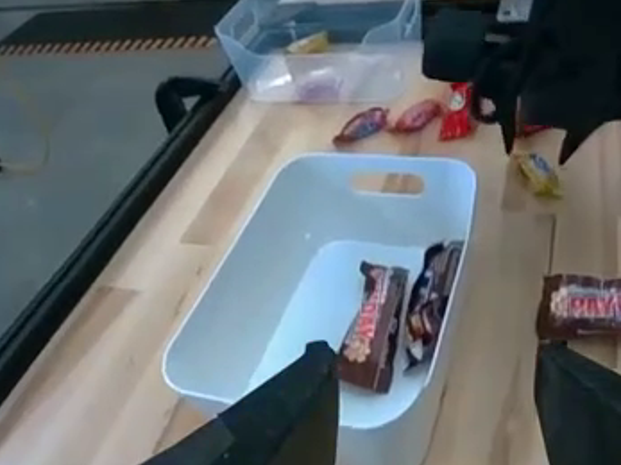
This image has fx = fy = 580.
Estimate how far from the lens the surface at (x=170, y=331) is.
43.7 cm.
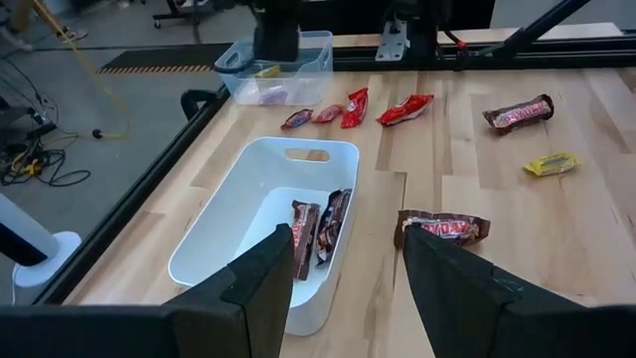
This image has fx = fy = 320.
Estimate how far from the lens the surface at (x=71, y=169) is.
205.3 cm.
